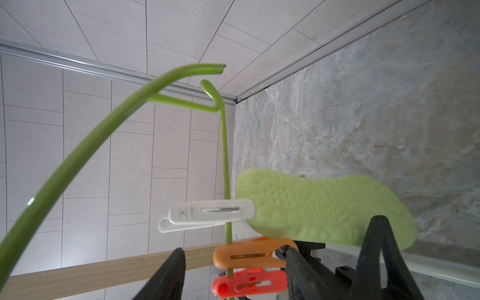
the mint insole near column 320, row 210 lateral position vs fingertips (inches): right by 2.9
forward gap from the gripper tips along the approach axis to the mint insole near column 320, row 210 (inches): 1.8
